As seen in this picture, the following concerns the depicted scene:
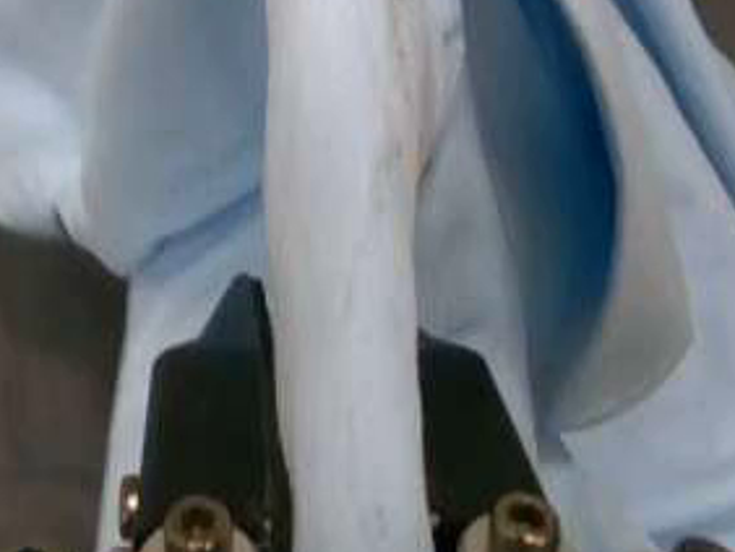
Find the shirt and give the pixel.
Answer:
[342, 368]

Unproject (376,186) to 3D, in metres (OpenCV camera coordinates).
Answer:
(0.001, -0.009, 0.116)

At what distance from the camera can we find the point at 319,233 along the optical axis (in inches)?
4.51

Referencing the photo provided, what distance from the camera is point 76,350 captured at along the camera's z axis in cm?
47.2

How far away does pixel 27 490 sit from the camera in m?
0.427

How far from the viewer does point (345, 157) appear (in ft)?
0.381

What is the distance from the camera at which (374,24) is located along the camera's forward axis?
0.398 ft

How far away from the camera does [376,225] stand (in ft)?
0.377

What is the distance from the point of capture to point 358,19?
0.397 ft

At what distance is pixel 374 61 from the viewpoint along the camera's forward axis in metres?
0.120
